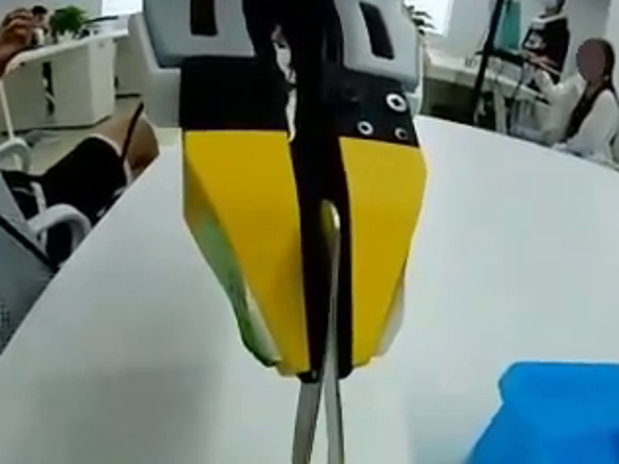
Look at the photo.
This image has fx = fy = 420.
What's the z-distance of the spot at pixel (x=61, y=225) from the camera? roughly 60.0 centimetres
Could you estimate how far the spot at pixel (x=83, y=20) is from the camera? roughly 297.9 centimetres
Which has more distance from the camera: the spot at pixel (x=421, y=242) or the spot at pixel (x=376, y=14)? the spot at pixel (x=421, y=242)
The spot at pixel (x=50, y=116) is further than the spot at pixel (x=527, y=26) by how much? roughly 144.6 centimetres
Give me the direct distance from the spot at pixel (x=83, y=20) to the spot at pixel (x=527, y=26). roughly 341.3 centimetres
From where this photo was taken, how far away is the spot at pixel (x=484, y=211)? roughly 39.0 centimetres
